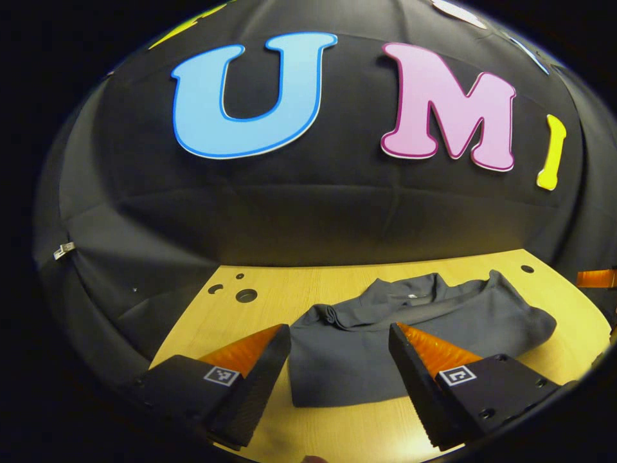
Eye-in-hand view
the spot at (419, 123) / the spot at (325, 346) distance (centimeters)	47.5
the spot at (262, 138) / the spot at (313, 185) distance (centimeters)	14.1
the spot at (259, 245) / the spot at (507, 260) distance (centimeters)	75.5
the spot at (313, 185) observed depth (centimeters)	38.6
which nearer the spot at (419, 123) vs the spot at (507, 260)	spot at (419, 123)
greater camera distance (the spot at (259, 245), the spot at (325, 346))	spot at (259, 245)
depth of the spot at (481, 213) (centimeters)	38.0
